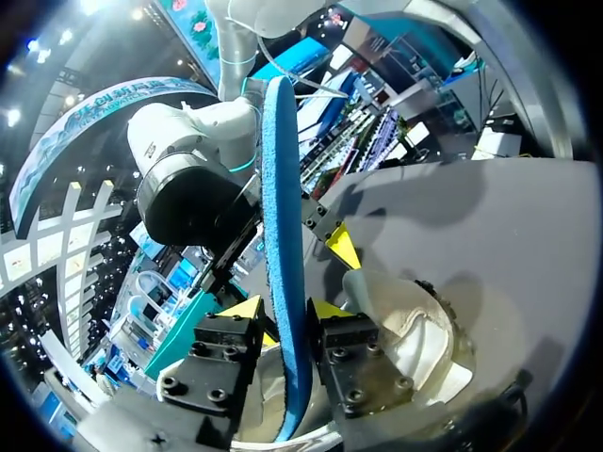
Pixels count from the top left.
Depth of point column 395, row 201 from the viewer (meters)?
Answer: 0.342 m
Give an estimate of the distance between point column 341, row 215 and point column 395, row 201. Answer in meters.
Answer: 0.201 m
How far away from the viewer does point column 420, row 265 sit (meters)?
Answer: 0.194 m
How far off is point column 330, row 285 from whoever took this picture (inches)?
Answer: 12.9 in
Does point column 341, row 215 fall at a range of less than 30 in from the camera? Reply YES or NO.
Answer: YES
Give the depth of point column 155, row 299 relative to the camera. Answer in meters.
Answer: 4.267 m
